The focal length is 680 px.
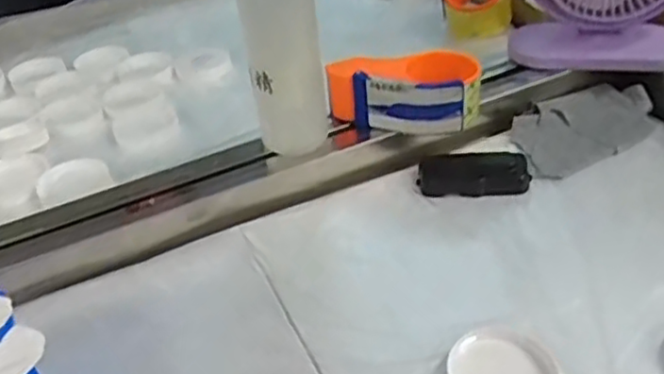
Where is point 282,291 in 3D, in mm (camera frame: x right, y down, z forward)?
(-44, 92, 604)

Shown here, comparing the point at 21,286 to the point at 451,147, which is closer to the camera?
the point at 21,286

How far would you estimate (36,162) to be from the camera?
2.585ft

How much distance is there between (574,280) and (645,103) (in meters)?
0.290

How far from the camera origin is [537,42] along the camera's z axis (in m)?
0.867

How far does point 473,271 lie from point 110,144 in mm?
489

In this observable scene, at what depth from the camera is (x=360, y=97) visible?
70.4 centimetres

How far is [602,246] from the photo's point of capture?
59.1cm

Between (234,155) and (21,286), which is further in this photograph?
(234,155)

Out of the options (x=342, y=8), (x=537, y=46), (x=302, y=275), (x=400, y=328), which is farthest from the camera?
(x=342, y=8)

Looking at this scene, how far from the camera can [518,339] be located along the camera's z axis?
1.743 feet

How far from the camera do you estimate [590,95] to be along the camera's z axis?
76.9 centimetres

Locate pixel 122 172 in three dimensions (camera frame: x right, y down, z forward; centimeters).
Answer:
(-24.5, -1.7, 79.9)

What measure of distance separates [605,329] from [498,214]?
155mm

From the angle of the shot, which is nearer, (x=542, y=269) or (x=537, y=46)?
(x=542, y=269)

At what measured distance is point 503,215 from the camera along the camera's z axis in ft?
2.156

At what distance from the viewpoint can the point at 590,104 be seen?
758 millimetres

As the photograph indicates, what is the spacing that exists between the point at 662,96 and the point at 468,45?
0.268 metres

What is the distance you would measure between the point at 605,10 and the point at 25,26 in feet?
2.778

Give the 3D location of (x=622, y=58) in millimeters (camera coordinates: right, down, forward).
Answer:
(332, -147, 780)

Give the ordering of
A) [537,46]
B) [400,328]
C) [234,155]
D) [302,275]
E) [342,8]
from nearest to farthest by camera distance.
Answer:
1. [400,328]
2. [302,275]
3. [234,155]
4. [537,46]
5. [342,8]

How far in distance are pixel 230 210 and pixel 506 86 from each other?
344 millimetres

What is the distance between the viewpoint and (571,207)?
24.86 inches
